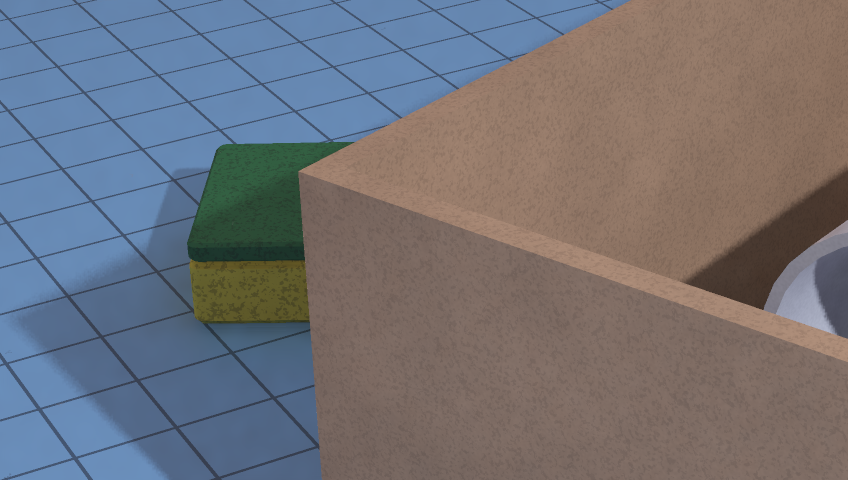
Identify whichever of pixel (801,157) and pixel (11,84) lies farther from the camera. Return JSON.
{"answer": "pixel (11,84)"}
Determine the distance from pixel (159,211) to pixel (133,104). I need it in centimeters. Return JSON.
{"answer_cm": 8.8}
When you look at this photo, can you tell me which of the two, pixel (159,211) or pixel (688,222), is positioned farther away from the camera that took it? Return JSON.
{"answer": "pixel (159,211)"}
What's the camera depth reading for pixel (128,250)? I need it in centimeters. Return JSON.
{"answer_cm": 67.9}
I need to know: is pixel (824,275) over 40 cm from the camera? Return JSON.
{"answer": true}
What's the distance from my viewpoint to pixel (133,104)? I need it in centimeters. Return JSON.
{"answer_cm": 77.9}
How distant is pixel (801,157) from pixel (11,84)? I need it in centimeters. Return JSON.
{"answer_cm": 32.7}
Pixel (824,275) is how far from pixel (688,222)? I need it in centimeters. Return JSON.
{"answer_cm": 7.4}
